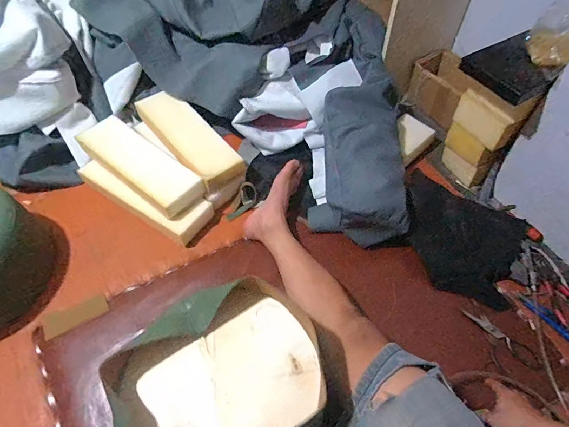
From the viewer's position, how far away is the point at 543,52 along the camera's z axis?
71.3 cm

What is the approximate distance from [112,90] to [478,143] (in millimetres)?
1004

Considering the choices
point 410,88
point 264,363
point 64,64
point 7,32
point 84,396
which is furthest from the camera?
point 410,88

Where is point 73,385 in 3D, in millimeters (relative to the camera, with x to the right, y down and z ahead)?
(-428, 350, 726)

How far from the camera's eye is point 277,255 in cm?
85.8

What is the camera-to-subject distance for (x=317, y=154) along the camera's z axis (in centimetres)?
102.5

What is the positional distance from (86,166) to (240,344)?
66.0 centimetres

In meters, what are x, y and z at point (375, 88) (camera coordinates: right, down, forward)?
(0.244, -0.333, 0.952)

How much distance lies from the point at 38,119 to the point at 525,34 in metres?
1.191

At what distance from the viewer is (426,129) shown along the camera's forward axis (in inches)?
41.02

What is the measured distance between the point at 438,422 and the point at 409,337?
31.6 cm

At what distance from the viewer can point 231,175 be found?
0.945 metres

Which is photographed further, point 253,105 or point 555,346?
point 253,105

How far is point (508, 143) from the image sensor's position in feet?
2.719

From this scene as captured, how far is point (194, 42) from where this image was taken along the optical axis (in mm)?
1044

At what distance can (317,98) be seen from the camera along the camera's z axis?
3.284 ft

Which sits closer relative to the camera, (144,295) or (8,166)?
(144,295)

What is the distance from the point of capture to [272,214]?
2.908 feet

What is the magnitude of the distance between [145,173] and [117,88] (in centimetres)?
29.5

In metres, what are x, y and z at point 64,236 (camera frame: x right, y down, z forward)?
(-0.544, 0.058, 0.904)

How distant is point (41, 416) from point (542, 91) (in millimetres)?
1203

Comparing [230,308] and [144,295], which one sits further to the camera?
[144,295]

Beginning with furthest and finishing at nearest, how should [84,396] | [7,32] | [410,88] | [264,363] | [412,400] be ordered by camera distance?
[410,88]
[7,32]
[84,396]
[264,363]
[412,400]
